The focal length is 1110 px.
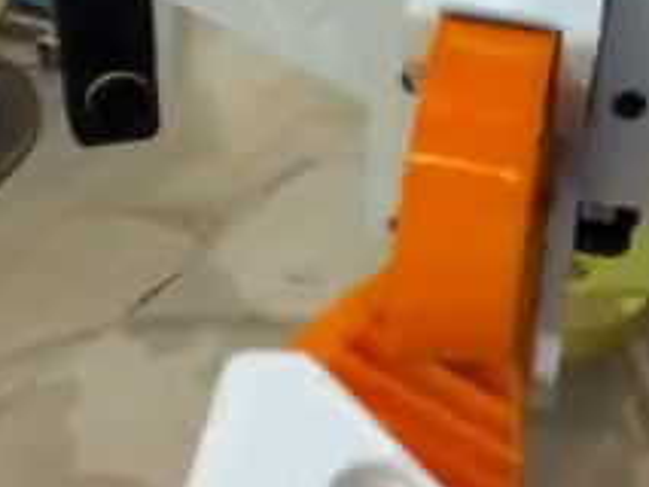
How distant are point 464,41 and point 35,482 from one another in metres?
0.261

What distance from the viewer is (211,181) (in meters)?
0.515

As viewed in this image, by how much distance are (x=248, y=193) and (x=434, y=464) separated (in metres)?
0.353

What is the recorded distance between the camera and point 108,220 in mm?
496

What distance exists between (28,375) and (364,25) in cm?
21.3

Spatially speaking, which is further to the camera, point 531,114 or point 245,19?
point 245,19

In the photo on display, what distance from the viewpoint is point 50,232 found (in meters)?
0.491

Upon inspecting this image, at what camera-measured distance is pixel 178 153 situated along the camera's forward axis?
536 millimetres

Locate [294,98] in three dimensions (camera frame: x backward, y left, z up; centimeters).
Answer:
(-56.9, 1.4, 7.3)

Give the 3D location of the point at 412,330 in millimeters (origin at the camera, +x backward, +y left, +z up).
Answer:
(-160, -13, -12)

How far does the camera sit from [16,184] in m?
0.523

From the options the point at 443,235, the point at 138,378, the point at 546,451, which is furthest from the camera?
the point at 138,378

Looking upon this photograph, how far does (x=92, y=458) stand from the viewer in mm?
387

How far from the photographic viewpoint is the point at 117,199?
50.9 cm

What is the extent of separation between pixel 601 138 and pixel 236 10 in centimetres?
11.3

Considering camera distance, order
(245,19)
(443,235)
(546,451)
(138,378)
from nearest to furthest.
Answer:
(443,235) → (245,19) → (546,451) → (138,378)

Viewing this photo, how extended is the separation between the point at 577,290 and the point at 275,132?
7.56 inches

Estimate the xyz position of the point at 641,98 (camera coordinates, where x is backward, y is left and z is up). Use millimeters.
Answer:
(-237, -70, 32)

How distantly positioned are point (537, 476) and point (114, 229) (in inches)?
8.61

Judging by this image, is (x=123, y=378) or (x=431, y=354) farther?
(x=123, y=378)

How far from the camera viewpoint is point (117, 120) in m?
0.355

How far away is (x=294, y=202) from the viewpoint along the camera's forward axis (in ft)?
1.632

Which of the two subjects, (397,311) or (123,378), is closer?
(397,311)
